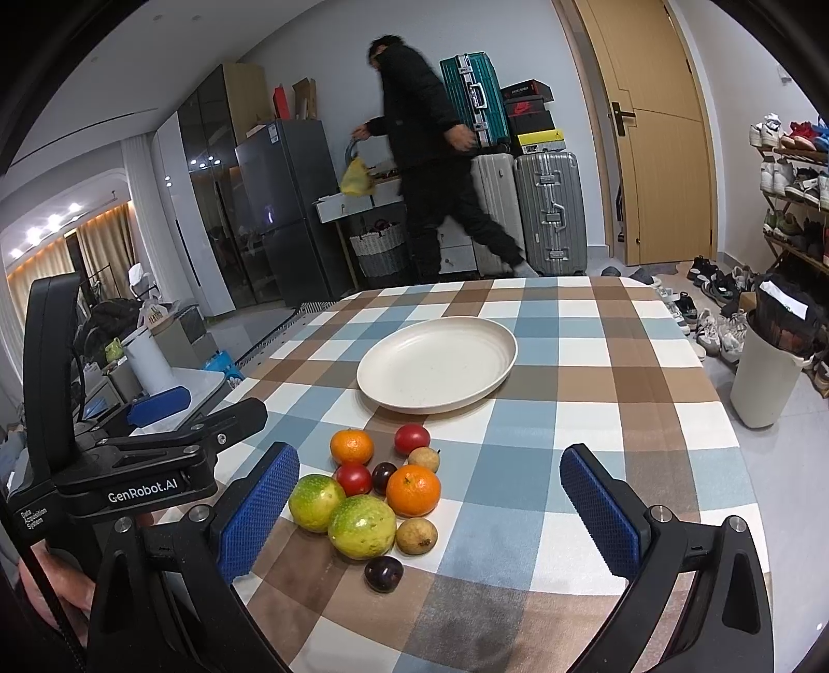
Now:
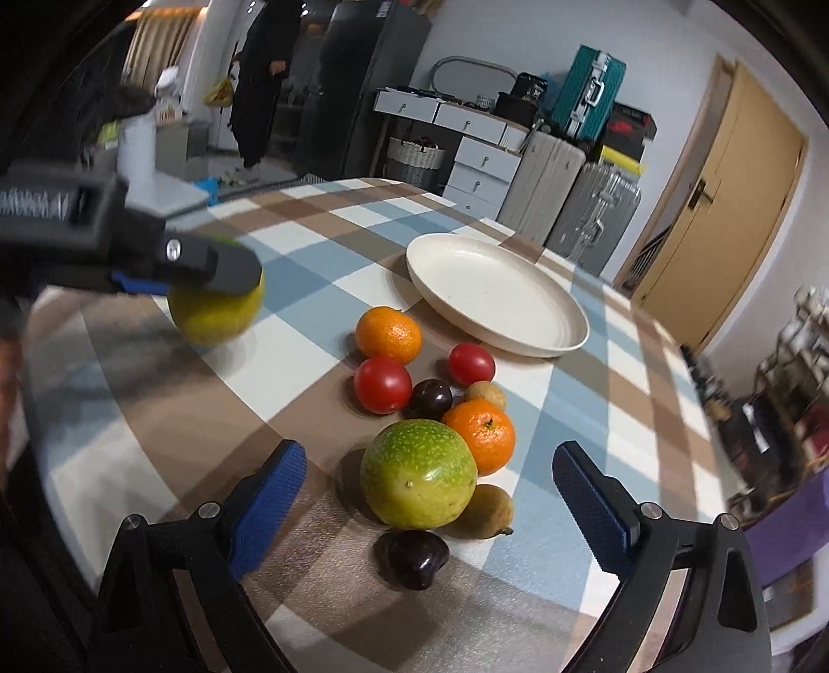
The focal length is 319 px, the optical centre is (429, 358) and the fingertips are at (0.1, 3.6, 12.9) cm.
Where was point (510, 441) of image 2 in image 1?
[433, 484]
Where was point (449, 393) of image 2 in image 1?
[393, 467]
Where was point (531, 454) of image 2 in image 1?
[473, 483]
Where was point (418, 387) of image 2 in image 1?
[374, 472]
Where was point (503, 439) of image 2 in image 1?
[424, 486]
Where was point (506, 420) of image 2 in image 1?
[424, 472]
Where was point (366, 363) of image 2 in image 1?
[339, 470]
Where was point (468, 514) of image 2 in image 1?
[398, 540]
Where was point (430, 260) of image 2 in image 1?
[379, 369]
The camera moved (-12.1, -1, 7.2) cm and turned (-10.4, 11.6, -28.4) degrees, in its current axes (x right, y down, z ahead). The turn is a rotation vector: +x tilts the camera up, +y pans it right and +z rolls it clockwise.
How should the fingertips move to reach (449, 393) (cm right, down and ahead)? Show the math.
In image 1: (393, 467)
Lens distortion: small
With the camera's turn undone = (393, 467) rotated by (10.4, -11.6, 28.4) degrees = (295, 366)
Parallax in x = 295 - 449 = -154 px
Pixels from centre = 295 - 429 = -134 px
Depth = (focal length * move right - pixels from centre * move ahead) / parallax = (319 * (-12.1) - (-134) * 7.2) / (-154) = (-3859.9 - (-964.8)) / (-154) = -2895.1 / (-154) = 18.8 cm
Right of the camera = (x - centre x) * depth / focal length = (449 - 429) * 18.8 / 319 = 1.2 cm
Down from the camera = (y - centre y) * depth / focal length = (393 - 358) * 18.8 / 319 = 2.1 cm
Offset = (right, down, depth) - fingertips = (1.2, 2.1, 18.8) - (0.1, 3.6, 12.9) = (1.1, -1.5, 5.9) cm
Would the fingertips close on that exact spot? no
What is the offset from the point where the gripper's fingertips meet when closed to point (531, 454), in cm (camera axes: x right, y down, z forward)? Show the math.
In image 1: (473, 483)
Lens distortion: small
With the camera's turn undone = (473, 483) rotated by (10.4, -11.6, 28.4) degrees = (362, 413)
Parallax in x = 362 - 531 = -169 px
Pixels from centre = 362 - 429 = -67 px
Depth = (focal length * move right - pixels from centre * move ahead) / parallax = (319 * (-12.1) - (-67) * 7.2) / (-169) = (-3859.9 - (-482.4)) / (-169) = -3377.5 / (-169) = 20.0 cm
Right of the camera ≈ 6.9 cm
Down from the camera ≈ 6.4 cm
Offset = (right, down, depth) - fingertips = (6.9, 6.4, 20.0) - (0.1, 3.6, 12.9) = (6.8, 2.8, 7.1) cm
Would the fingertips close on that exact spot? no
